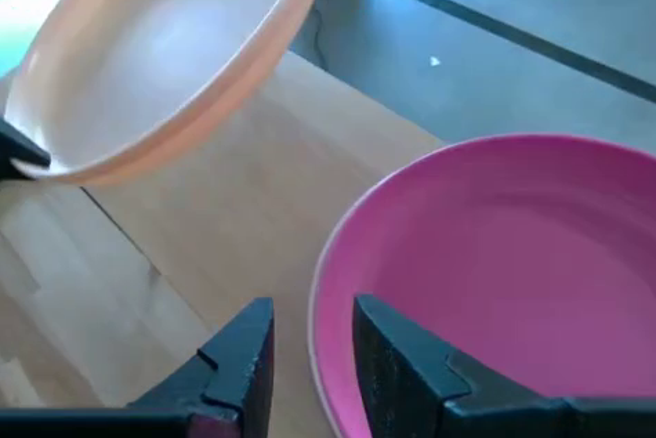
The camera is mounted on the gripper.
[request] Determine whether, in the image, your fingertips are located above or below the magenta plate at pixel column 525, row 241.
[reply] below
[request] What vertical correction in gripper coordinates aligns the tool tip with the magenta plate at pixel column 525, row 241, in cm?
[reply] 2.7 centimeters down
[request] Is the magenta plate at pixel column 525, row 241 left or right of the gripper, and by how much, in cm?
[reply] 12.2 centimeters to the right
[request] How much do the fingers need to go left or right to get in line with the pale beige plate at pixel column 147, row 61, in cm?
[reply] 7.5 centimeters to the left
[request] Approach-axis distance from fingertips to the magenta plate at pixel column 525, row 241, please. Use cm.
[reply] 12.0 centimeters
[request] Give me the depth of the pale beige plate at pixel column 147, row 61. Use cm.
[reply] 23.0 centimeters
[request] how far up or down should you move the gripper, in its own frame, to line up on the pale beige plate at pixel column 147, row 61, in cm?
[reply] 6.0 centimeters up
